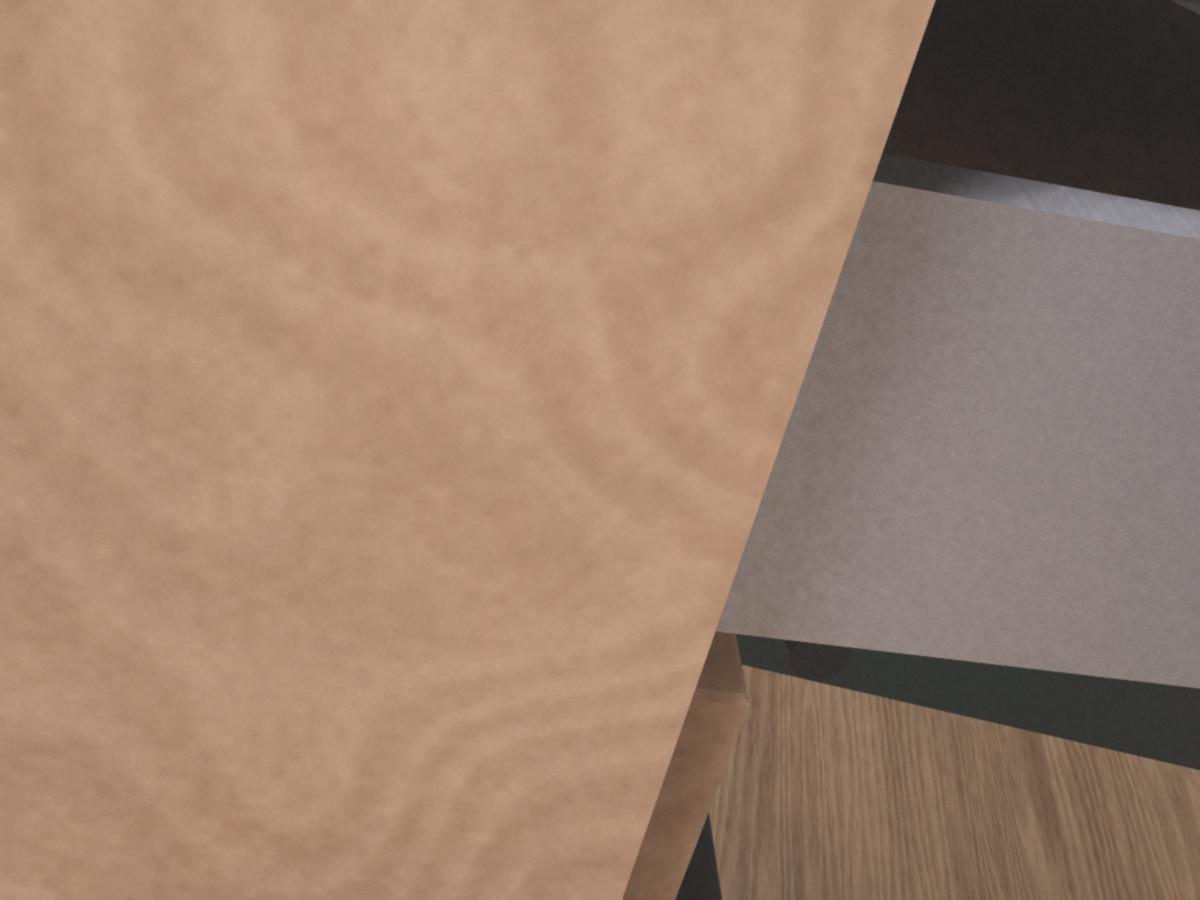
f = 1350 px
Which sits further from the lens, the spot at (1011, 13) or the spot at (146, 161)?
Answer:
the spot at (1011, 13)
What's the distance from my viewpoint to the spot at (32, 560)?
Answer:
13.9 centimetres
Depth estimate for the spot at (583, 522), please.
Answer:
14.0 centimetres
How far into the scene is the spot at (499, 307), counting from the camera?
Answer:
12.5 centimetres
